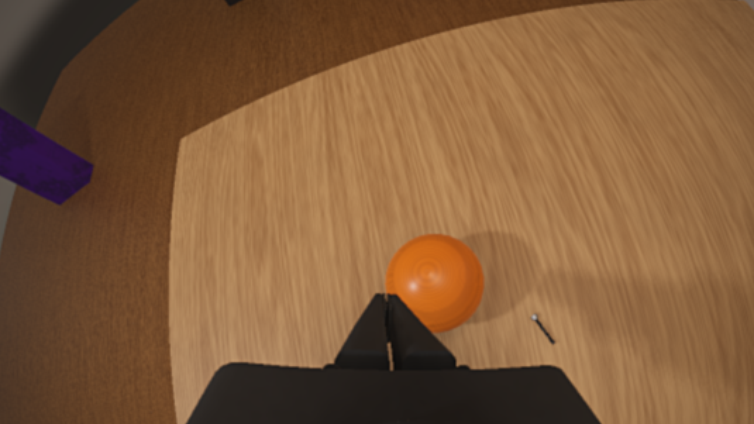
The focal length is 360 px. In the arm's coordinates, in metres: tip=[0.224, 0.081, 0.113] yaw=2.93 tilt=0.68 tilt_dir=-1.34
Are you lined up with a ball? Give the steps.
Ball: at (437, 281)
Going straight down, the gripper lands at: (407, 320)
Offset right in the image ≈ 0.019 m
Offset up in the image ≈ 0.018 m
Image right, in the arm's axes = (cos(yaw), sin(yaw)) = (cos(2.93), sin(2.93)) = (-0.978, 0.210)
Image up, in the arm's axes = (-sin(yaw), cos(yaw)) = (-0.210, -0.978)
Move = offset right × image right + offset up × image up = 0.019 × (-0.978, 0.210) + 0.018 × (-0.210, -0.978) = (-0.022, -0.014) m
Goal = tip + move = (0.224, 0.081) + (-0.022, -0.014) = (0.202, 0.067) m
Length of the move = √((-0.022)² + (-0.014)²) = 0.026 m
Lined up (within 0.02 m)? 0.026 ≥ 0.02, so no
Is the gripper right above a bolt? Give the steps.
Bolt: at (543, 328)
Going straight down, the gripper lands at: (407, 320)
Offset right in the image ≈ 0.079 m
Offset up in the image ≈ -0.005 m
Image right, in the arm's axes = (cos(yaw), sin(yaw)) = (cos(2.93), sin(2.93)) = (-0.978, 0.210)
Image up, in the arm's axes = (-sin(yaw), cos(yaw)) = (-0.210, -0.978)
Move = offset right × image right + offset up × image up = 0.079 × (-0.978, 0.210) + (-0.005) × (-0.210, -0.978) = (-0.076, 0.021) m
Goal = tip + move = (0.224, 0.081) + (-0.076, 0.021) = (0.148, 0.102) m
Length of the move = √((-0.076)² + 0.021²) = 0.079 m
Lined up (within 0.02 m)? 0.079 ≥ 0.02, so no
